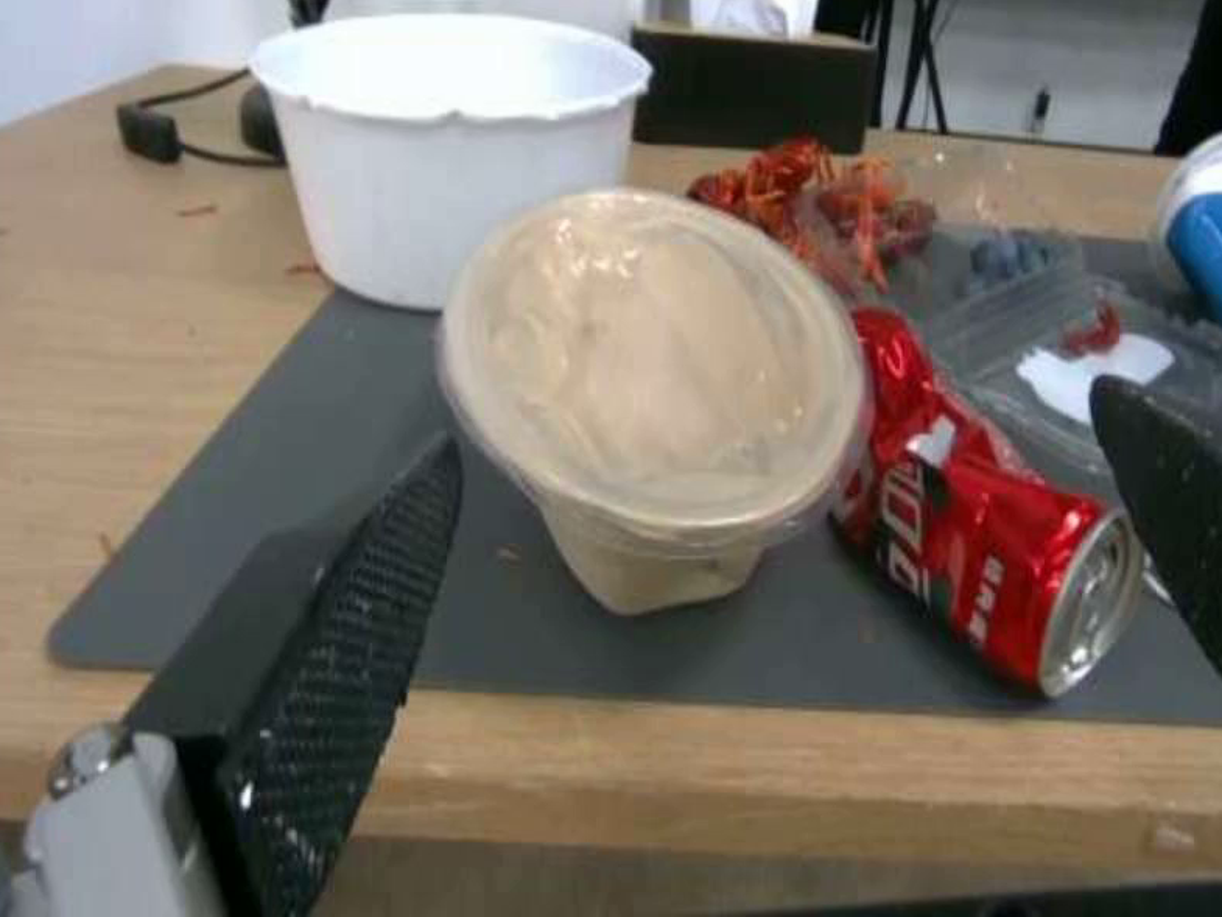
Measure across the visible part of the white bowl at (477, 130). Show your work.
Physical size ≈ 20.6 cm
Edge pixels: (296, 192), (650, 72)
Apparent size = √((650 − 296)² + (192 − 72)²) = 374 px
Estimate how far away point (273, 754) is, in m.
0.073
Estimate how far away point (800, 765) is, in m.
0.222
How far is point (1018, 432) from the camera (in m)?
0.358
